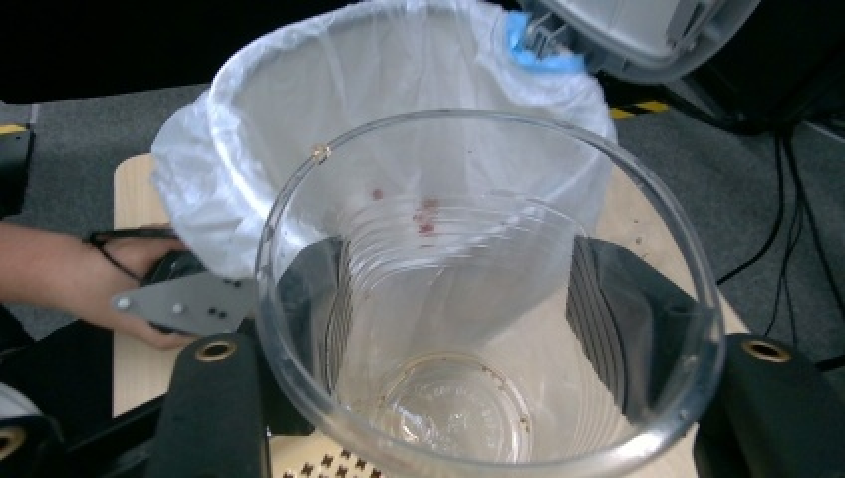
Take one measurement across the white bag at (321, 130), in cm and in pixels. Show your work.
Actual size ≈ 23.0 cm
Edge pixels: (161, 190), (523, 56)
Size in pixels = sqrt((523 - 161)^2 + (190 - 56)^2) = 386 px
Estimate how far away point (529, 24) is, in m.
0.274
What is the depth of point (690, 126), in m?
1.528
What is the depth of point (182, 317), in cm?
26.9
